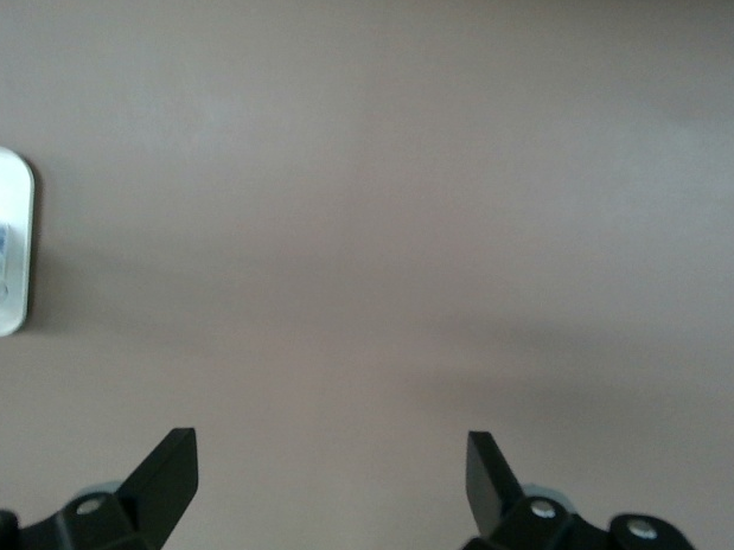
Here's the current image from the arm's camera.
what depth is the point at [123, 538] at In this image, the depth of the point at [123, 538] is roughly 9.3 centimeters.
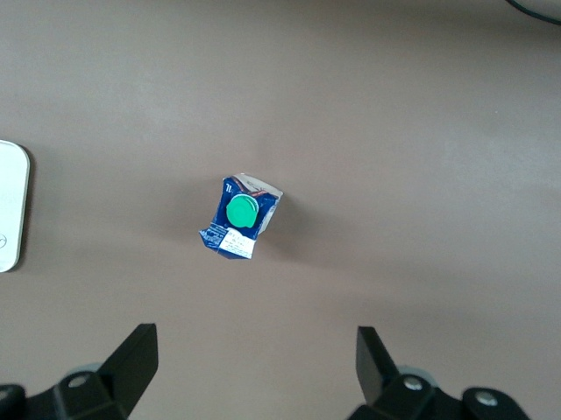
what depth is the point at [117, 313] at In this image, the depth of the point at [117, 313] is roughly 57.9 centimeters.
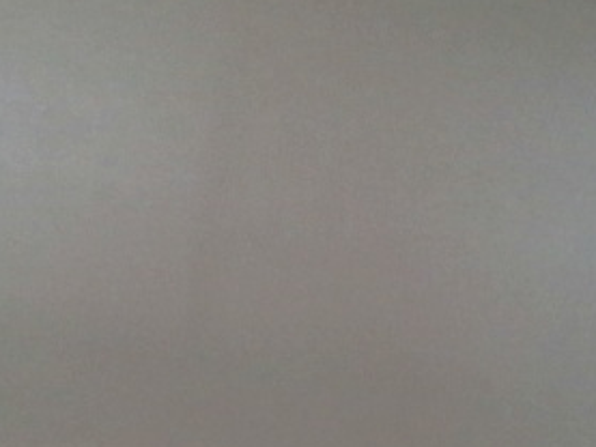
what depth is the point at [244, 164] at In this image, the depth of the point at [244, 164] is roughly 58.4 centimeters.
